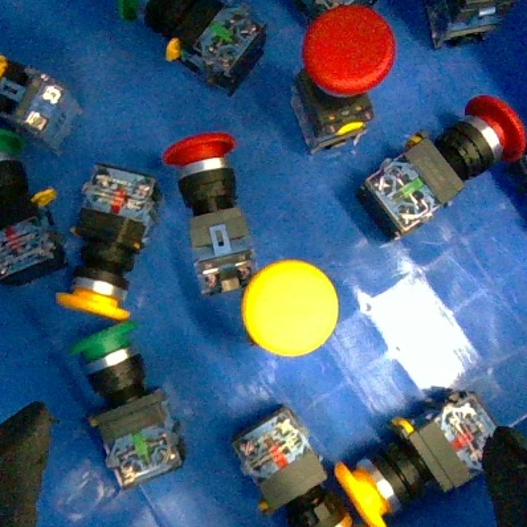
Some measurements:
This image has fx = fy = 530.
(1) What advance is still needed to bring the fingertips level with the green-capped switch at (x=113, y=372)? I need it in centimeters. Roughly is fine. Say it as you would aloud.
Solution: thirteen centimetres
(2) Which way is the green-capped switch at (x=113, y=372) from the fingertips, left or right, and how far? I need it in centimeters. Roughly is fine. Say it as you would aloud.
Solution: left by six centimetres
